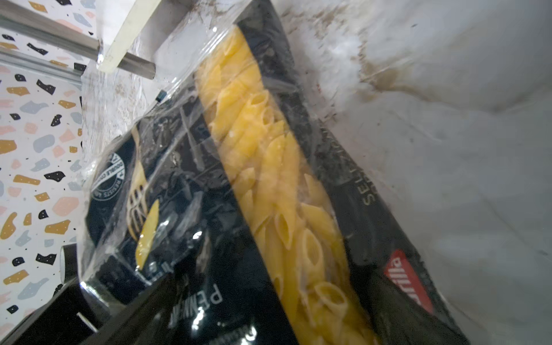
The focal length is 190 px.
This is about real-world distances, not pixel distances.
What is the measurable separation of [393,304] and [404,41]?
12.4 cm

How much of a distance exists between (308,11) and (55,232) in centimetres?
87.8

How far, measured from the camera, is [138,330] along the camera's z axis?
0.226 ft

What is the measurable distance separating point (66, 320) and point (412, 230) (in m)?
0.249

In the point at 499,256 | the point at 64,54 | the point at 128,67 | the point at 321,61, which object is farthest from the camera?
the point at 64,54

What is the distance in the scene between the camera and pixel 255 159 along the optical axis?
0.307 ft

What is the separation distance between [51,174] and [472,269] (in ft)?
3.087

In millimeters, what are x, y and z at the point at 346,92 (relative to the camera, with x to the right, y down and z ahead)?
(49, -48, 128)

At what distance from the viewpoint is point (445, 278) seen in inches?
3.82

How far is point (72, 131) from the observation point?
0.659 m

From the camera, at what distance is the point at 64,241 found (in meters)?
0.610

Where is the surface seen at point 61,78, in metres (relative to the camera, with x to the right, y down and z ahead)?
(-0.705, -0.292, 0.650)

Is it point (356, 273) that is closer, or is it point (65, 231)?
point (356, 273)

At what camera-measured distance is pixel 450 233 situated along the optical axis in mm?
96

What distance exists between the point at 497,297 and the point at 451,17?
0.126 m

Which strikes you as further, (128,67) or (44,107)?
(44,107)

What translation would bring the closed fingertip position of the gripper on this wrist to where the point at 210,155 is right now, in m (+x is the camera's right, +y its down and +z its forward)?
(-0.030, -0.058, 0.005)

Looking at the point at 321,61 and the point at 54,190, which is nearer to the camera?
the point at 321,61

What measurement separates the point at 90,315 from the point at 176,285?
0.152 metres

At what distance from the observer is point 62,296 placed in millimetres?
151

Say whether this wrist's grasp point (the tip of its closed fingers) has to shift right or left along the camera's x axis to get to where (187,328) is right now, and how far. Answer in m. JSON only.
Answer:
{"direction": "left", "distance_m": 0.033}

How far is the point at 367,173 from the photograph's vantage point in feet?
0.390

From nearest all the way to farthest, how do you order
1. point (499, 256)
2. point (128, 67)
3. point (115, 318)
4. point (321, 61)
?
point (115, 318)
point (499, 256)
point (321, 61)
point (128, 67)

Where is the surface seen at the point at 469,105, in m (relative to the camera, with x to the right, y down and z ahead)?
(0.095, -0.030, 0.093)

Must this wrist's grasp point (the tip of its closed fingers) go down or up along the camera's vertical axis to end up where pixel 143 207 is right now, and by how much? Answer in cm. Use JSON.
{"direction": "up", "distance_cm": 3.3}

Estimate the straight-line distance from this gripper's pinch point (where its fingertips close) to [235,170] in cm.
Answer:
5.3

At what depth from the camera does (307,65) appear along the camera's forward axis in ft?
0.477
